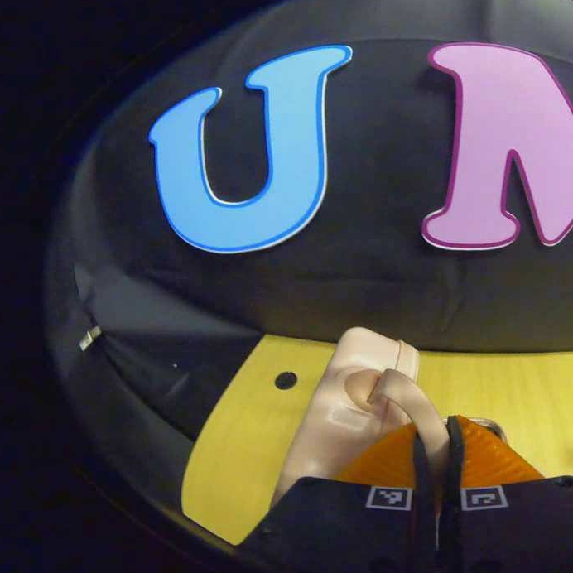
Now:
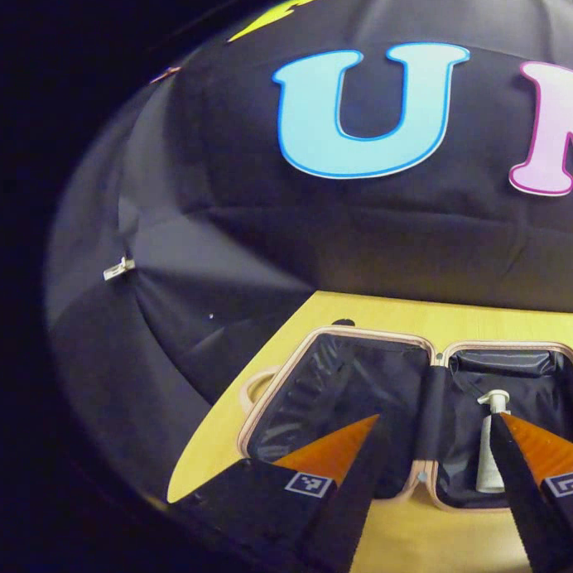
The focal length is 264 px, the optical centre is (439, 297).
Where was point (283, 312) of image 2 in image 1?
[241, 352]
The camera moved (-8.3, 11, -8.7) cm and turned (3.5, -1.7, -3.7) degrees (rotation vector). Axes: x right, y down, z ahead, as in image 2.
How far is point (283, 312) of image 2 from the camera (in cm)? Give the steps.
Match in image 1: (241, 352)
Lens distortion: too large to triangulate
Depth ≈ 60.3 cm
